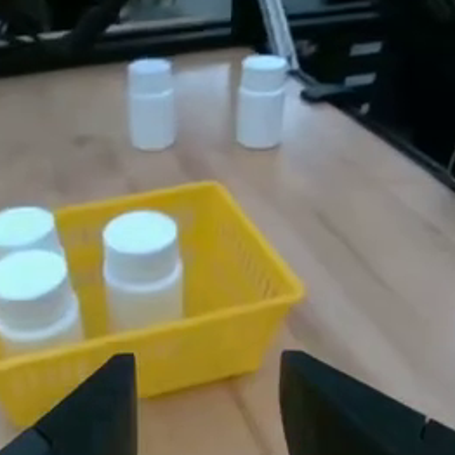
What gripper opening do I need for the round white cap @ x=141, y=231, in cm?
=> 3.3cm
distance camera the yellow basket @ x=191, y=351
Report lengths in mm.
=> 252mm
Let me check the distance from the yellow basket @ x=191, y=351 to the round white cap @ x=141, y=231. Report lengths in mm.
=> 59mm
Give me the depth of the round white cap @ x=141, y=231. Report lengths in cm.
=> 26.1cm
